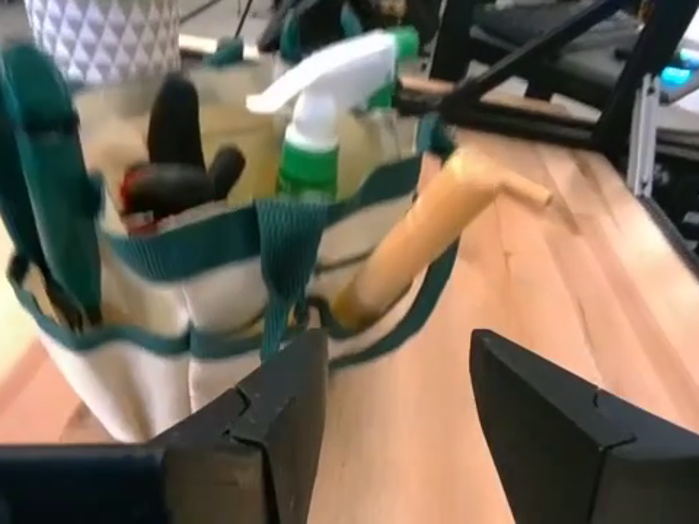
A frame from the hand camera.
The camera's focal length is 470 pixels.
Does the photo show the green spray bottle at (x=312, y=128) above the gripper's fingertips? Yes.
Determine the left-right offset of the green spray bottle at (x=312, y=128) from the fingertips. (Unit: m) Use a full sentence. The left-right offset of the green spray bottle at (x=312, y=128) with respect to the end effector is 0.033 meters left.
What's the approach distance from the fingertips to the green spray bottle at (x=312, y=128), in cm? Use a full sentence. Moving straight along its axis, the tool tip reaches the level of the green spray bottle at (x=312, y=128) after 14.5 centimeters.
